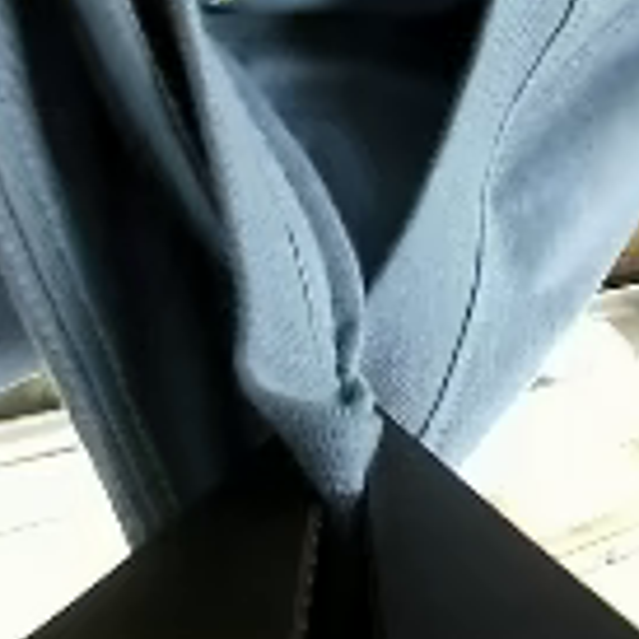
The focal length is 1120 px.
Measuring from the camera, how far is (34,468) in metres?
0.292

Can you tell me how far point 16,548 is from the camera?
0.297 meters

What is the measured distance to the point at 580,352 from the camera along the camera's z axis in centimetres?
41.4

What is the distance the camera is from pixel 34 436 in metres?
0.289

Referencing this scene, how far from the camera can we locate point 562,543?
460mm

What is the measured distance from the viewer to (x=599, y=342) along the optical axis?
0.420m

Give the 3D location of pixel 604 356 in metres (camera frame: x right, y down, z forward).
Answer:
(0.108, 0.014, 0.424)

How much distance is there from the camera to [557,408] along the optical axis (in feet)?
1.367

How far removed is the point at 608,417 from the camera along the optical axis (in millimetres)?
440

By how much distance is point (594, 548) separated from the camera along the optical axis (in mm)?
473
